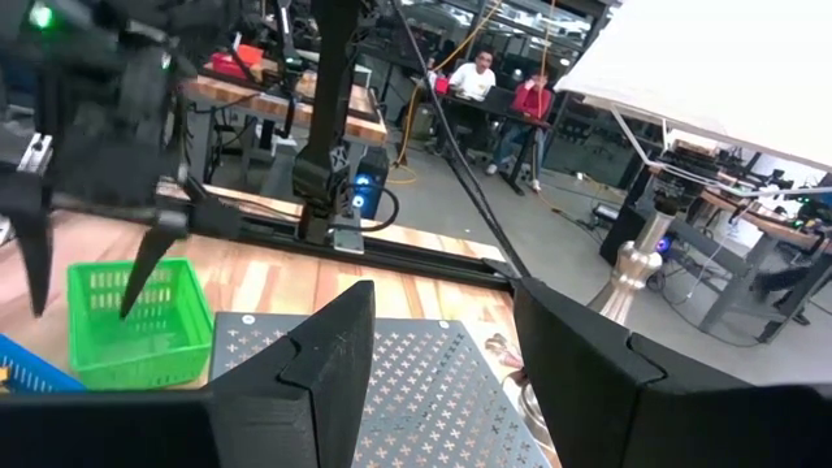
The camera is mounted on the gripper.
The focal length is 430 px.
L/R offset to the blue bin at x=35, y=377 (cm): 29 to the left
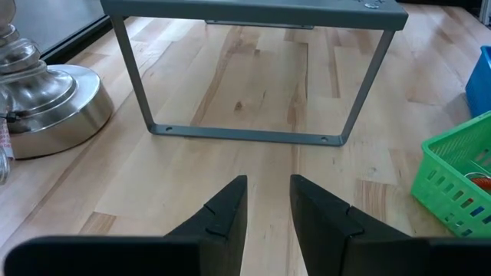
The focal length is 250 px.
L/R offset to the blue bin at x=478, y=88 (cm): 27 to the right
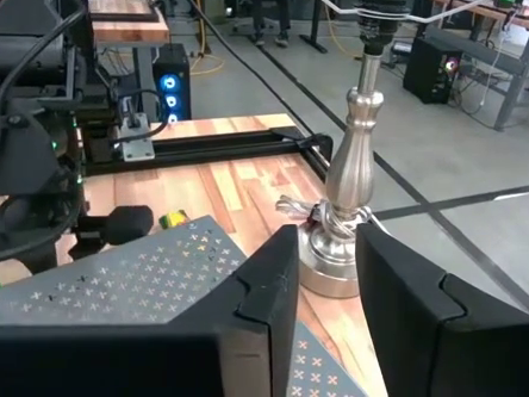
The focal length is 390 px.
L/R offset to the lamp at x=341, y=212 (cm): 4 to the right
